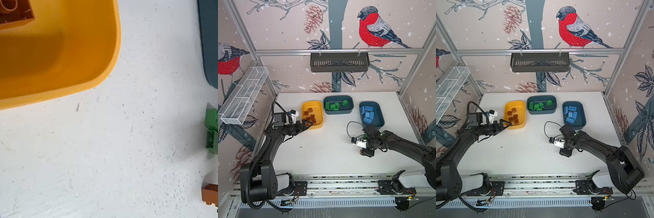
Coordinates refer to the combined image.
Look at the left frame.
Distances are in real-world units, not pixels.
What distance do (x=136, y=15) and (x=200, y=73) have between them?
18.9 centimetres

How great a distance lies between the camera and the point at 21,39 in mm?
220

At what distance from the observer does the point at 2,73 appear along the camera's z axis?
210mm

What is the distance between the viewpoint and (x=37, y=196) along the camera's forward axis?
235 millimetres

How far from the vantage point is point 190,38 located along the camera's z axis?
0.435 m

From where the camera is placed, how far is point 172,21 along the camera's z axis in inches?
15.62

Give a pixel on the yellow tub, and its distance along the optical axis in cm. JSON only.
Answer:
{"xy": [39, 52], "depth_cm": 23.2}

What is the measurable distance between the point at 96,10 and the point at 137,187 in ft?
0.680

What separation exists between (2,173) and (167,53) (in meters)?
0.273

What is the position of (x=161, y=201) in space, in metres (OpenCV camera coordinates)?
(0.073, 0.115, 0.360)

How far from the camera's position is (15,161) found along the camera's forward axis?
0.727 ft

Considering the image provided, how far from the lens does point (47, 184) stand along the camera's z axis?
241mm

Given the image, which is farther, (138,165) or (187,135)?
(187,135)

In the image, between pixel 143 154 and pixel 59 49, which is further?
pixel 143 154

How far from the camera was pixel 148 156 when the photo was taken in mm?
343

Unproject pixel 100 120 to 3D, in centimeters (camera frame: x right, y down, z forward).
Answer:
(-0.8, 1.0, 28.6)

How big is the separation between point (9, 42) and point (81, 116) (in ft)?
0.320
